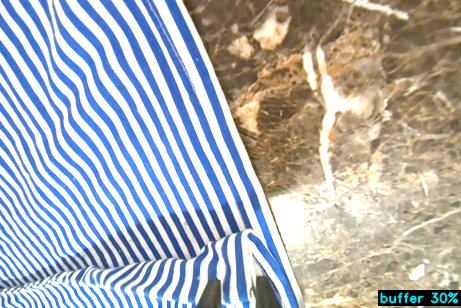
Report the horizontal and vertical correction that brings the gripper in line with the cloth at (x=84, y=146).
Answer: left by 93 millimetres and up by 43 millimetres
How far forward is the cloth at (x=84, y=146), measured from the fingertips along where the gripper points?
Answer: ~56 millimetres
